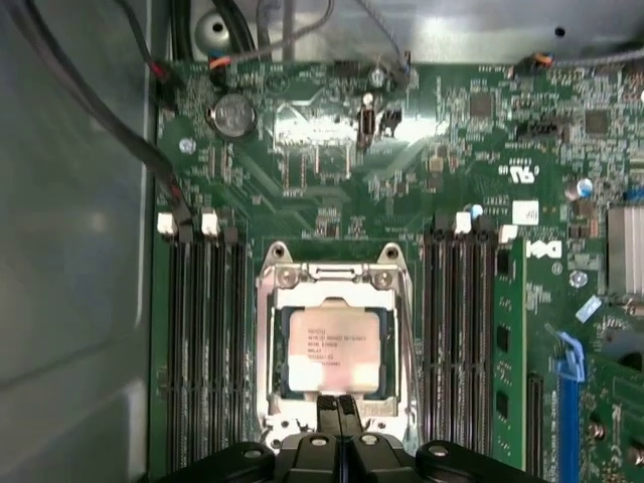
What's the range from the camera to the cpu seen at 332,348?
7.3 inches.
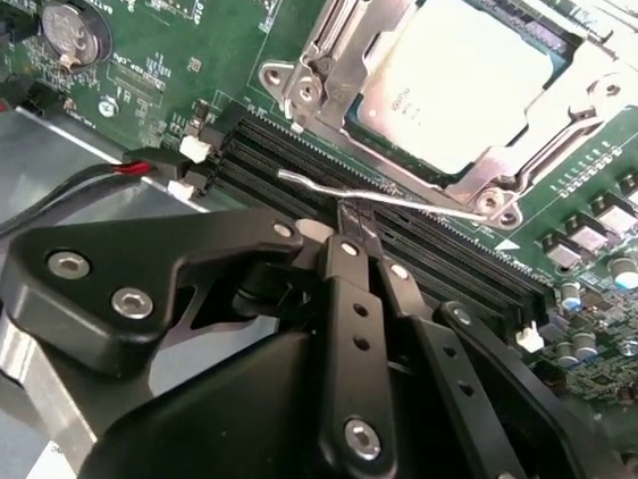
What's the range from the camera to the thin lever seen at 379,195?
6.4 inches.
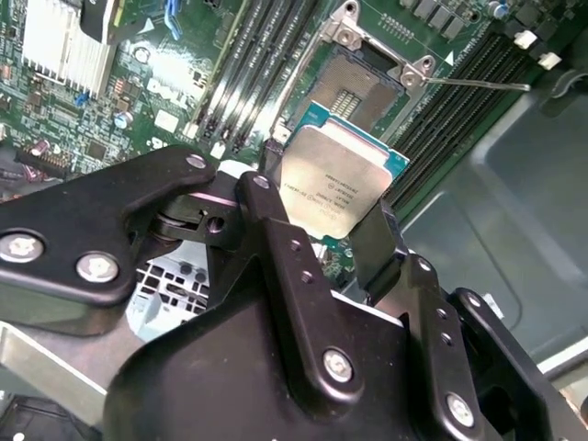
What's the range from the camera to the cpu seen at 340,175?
5.6 inches.
